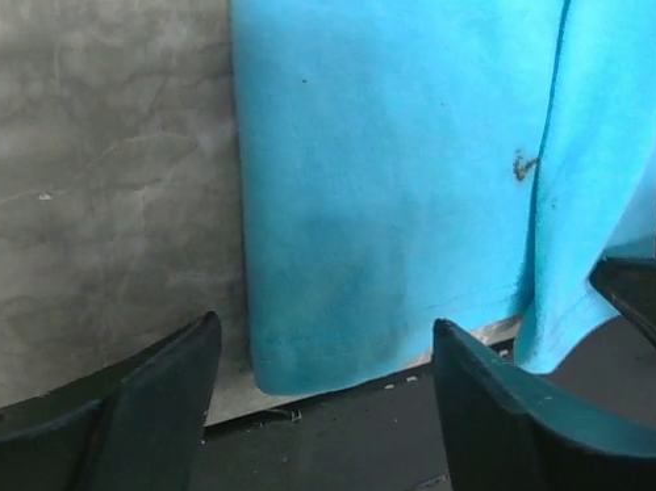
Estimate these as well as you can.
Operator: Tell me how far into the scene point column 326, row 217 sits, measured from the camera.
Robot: In this image, the depth of point column 326, row 217 is roughly 15.2 cm.
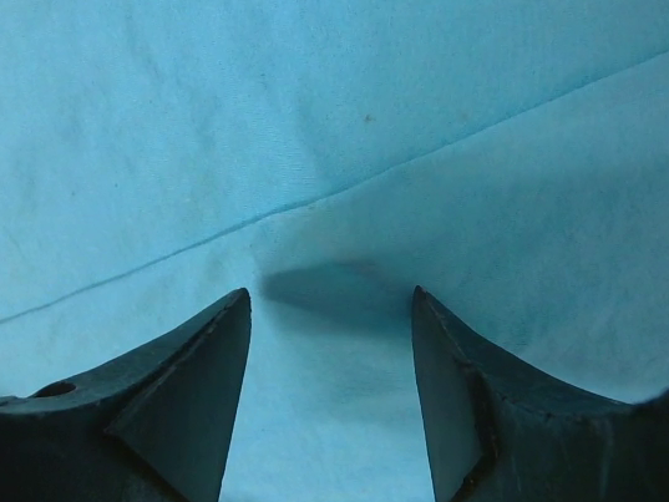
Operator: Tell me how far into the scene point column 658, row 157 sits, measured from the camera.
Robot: In this image, the depth of point column 658, row 157 is roughly 11.8 cm.
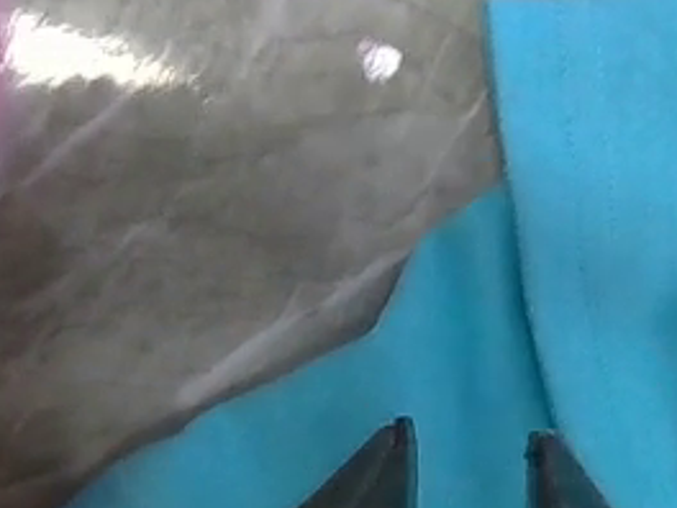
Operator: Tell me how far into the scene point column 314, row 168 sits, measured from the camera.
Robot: In this image, the depth of point column 314, row 168 is roughly 17.5 cm.
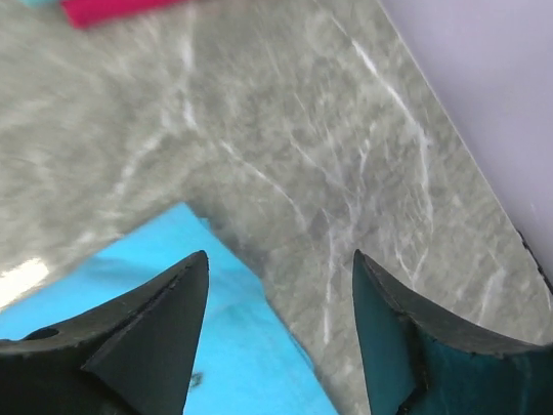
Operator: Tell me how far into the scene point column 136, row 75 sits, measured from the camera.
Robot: In this image, the depth of point column 136, row 75 is roughly 26.6 cm.
